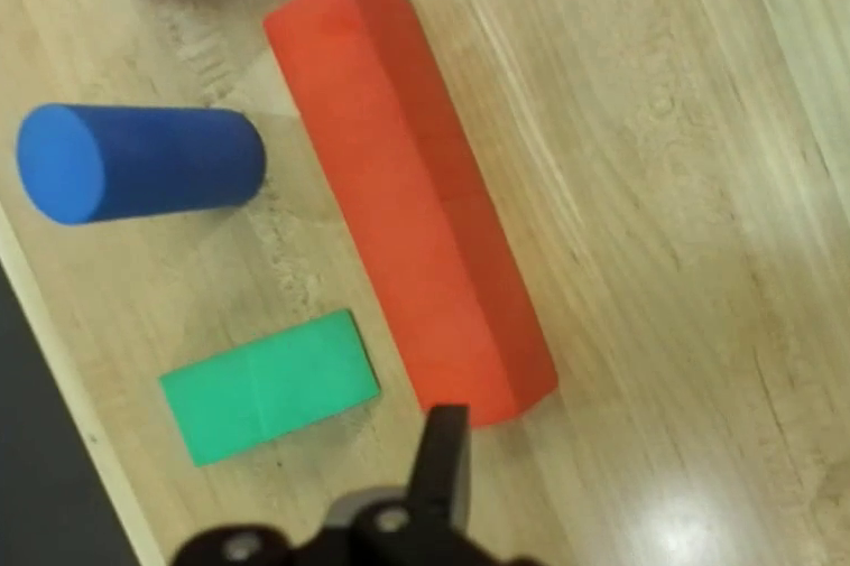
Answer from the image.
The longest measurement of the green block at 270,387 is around 7.4 cm.
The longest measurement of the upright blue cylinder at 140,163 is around 8.3 cm.
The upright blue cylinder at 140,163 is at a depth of 26.8 cm.
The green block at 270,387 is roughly 3.8 cm across.
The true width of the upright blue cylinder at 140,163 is 3.7 cm.
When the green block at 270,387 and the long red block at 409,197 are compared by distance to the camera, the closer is the long red block.
